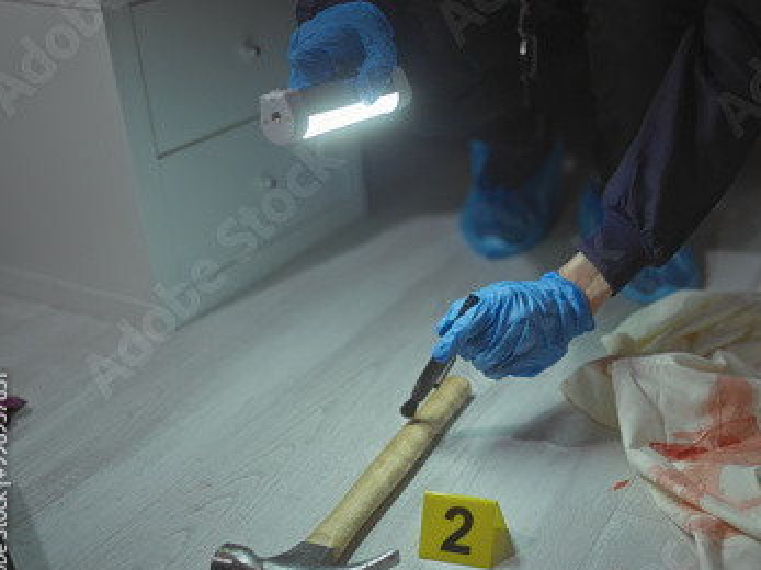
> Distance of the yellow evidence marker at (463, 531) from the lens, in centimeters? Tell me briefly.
The yellow evidence marker at (463, 531) sits 127.0 centimeters from the camera.
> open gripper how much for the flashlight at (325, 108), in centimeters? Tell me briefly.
The span of the flashlight at (325, 108) from edge to edge is 3.9 centimeters.
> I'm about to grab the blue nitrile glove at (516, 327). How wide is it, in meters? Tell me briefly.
The real width of the blue nitrile glove at (516, 327) is roughly 0.081 meters.
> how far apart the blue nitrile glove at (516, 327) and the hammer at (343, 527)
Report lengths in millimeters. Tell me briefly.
The distance from the blue nitrile glove at (516, 327) to the hammer at (343, 527) is 218 millimeters.
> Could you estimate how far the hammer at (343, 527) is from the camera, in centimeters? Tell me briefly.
The hammer at (343, 527) has a depth from the camera of 127.5 centimeters.
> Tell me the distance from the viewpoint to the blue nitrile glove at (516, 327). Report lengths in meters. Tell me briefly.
The z-distance from the camera to the blue nitrile glove at (516, 327) is 1.350 meters.
